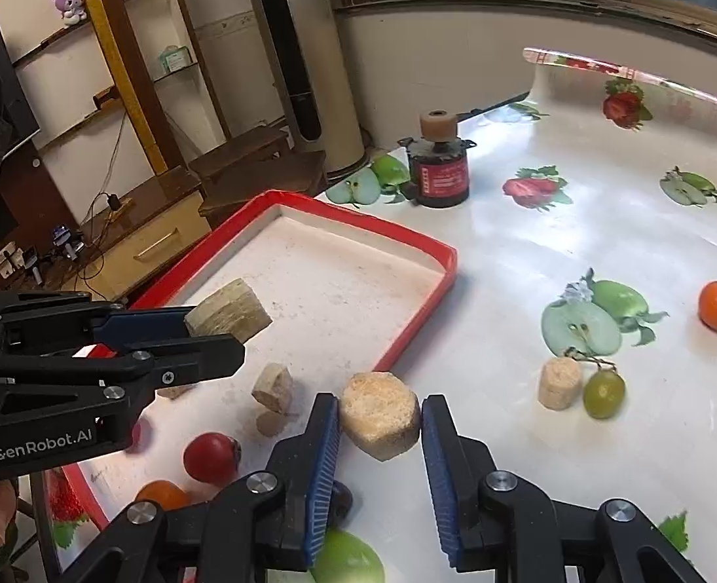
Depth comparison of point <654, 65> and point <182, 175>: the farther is point <182, 175>.
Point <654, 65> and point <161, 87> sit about 2072 mm from each other.
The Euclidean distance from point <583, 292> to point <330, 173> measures 1939 mm.
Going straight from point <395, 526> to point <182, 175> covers 1960 mm.
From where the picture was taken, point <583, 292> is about 269 mm away.
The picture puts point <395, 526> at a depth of 187 mm.
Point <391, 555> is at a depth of 175 mm.
